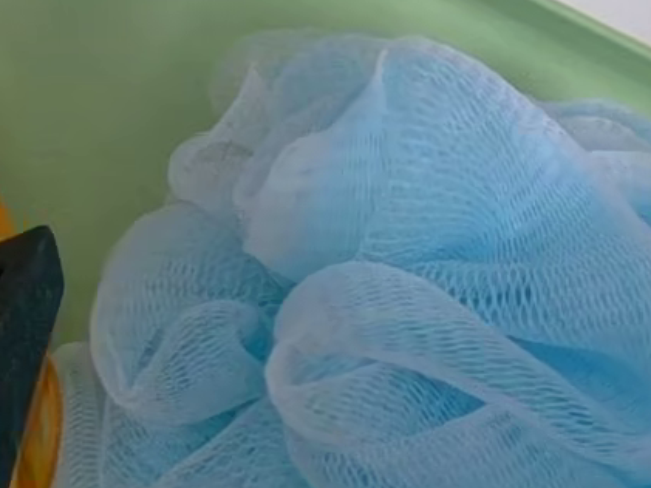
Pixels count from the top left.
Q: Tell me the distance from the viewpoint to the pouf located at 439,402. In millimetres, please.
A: 127
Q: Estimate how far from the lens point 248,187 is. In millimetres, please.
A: 151
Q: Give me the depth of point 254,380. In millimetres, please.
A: 153
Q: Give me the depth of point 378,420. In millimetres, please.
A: 127
